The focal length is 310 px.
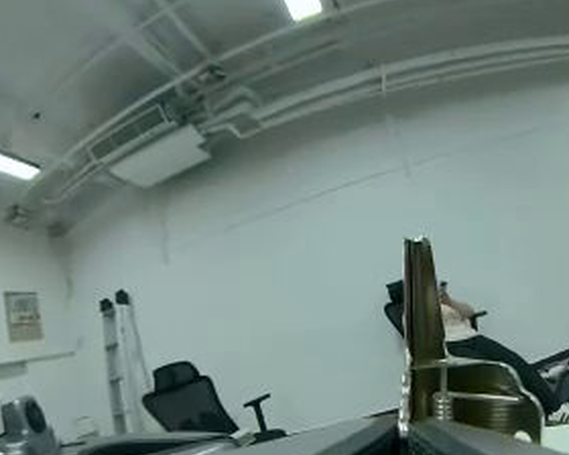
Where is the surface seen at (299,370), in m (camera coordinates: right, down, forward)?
(0.076, 1.203, 2.486)

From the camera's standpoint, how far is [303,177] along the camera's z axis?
2.82 m

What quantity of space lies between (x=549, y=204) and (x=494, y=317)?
1.14m

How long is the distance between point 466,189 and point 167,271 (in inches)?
114.46

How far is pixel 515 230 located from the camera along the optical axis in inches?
80.19

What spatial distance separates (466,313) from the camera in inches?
73.49

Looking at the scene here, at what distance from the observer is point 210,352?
111.15 inches

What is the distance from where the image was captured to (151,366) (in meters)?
3.05

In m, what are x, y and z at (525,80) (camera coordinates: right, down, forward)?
(2.206, -1.565, 2.245)

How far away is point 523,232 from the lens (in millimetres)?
2005

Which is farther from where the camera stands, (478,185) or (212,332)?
(212,332)

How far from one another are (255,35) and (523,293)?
3.21 metres

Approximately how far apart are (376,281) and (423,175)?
3.296ft

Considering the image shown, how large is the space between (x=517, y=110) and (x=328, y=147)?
1.83 metres

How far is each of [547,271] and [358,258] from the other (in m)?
1.64

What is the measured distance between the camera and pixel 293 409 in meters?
2.45

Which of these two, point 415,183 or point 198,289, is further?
point 198,289

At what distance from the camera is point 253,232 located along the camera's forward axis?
288.4cm

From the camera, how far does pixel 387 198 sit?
2505mm

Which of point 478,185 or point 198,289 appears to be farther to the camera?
point 198,289

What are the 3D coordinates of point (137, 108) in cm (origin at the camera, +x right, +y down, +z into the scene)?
(-124.3, -95.9, 256.6)
